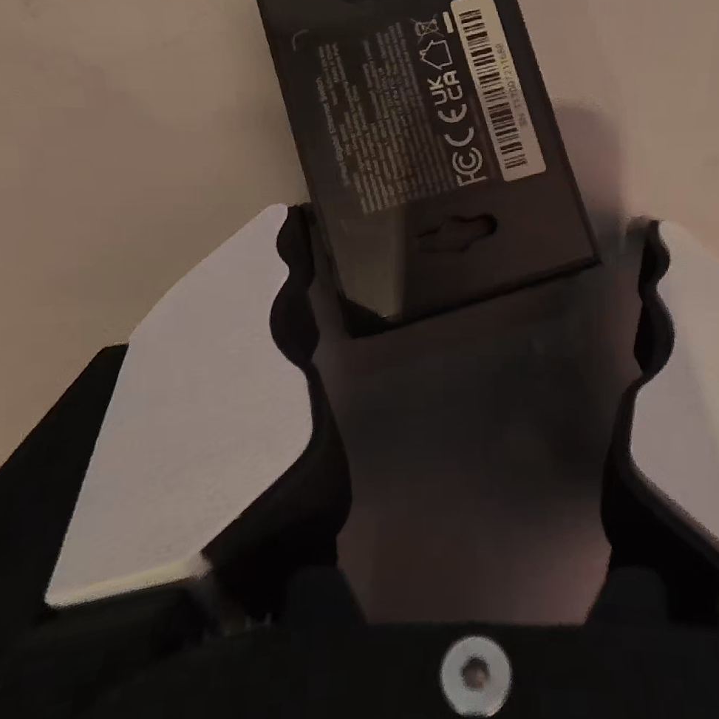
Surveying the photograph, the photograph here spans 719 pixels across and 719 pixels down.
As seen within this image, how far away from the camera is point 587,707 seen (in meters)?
0.049

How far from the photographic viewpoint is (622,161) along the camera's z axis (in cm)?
13.0

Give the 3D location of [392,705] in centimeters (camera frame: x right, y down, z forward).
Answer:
(0.4, 2.6, 5.2)

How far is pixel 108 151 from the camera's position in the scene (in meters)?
0.150

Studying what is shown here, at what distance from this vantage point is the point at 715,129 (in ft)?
0.411

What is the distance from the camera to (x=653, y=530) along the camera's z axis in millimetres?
67

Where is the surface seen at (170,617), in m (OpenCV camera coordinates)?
(-0.016, 0.023, 0.066)

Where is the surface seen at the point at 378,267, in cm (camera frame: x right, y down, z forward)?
(0.5, -2.0, 11.9)

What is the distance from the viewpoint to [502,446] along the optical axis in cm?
13.9

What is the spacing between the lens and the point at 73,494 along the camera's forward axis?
7.7cm

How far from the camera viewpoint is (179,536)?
7.1 cm

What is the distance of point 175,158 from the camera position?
5.82 inches
